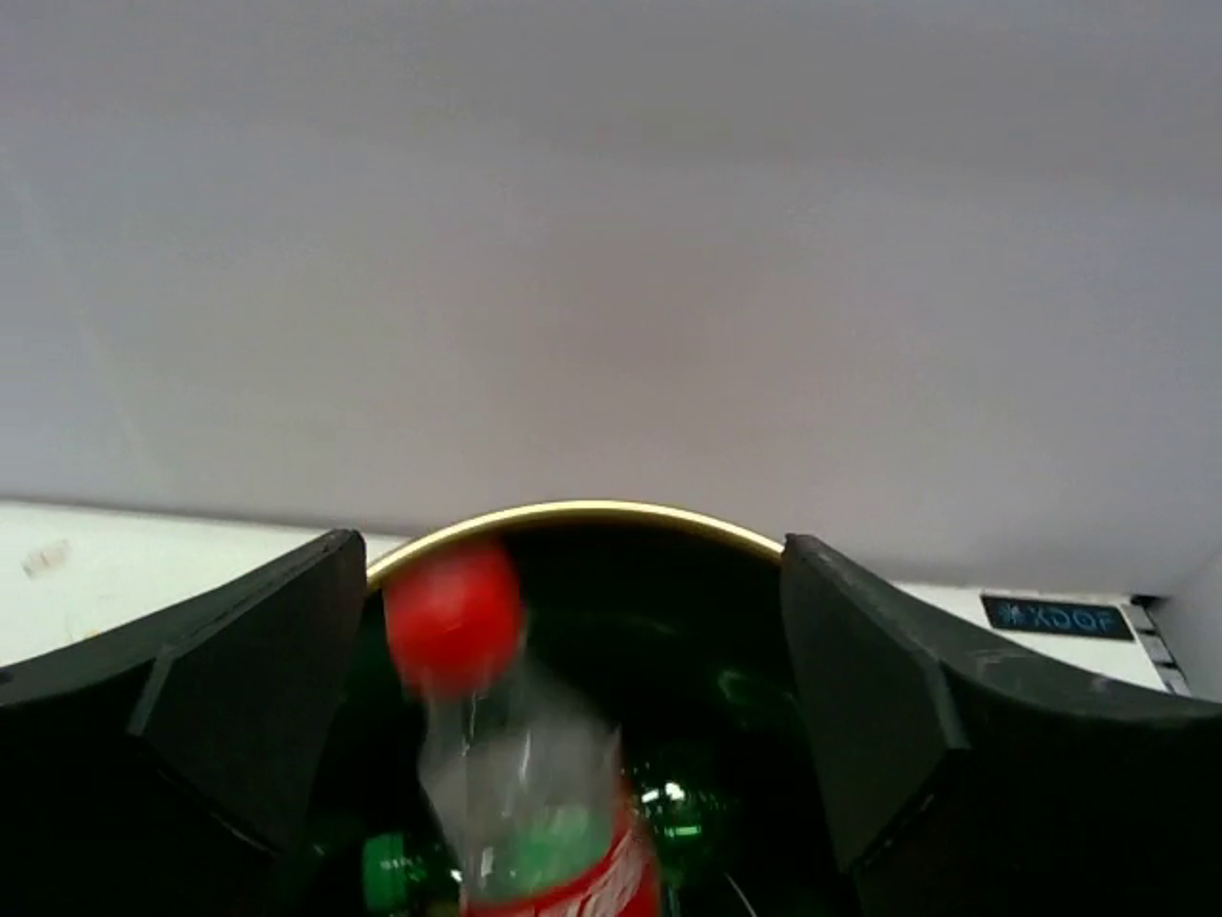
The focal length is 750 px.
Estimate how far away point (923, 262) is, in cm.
42.1
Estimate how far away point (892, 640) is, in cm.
9.2
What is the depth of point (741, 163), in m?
0.391
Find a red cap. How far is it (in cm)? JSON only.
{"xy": [451, 606], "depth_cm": 25.5}
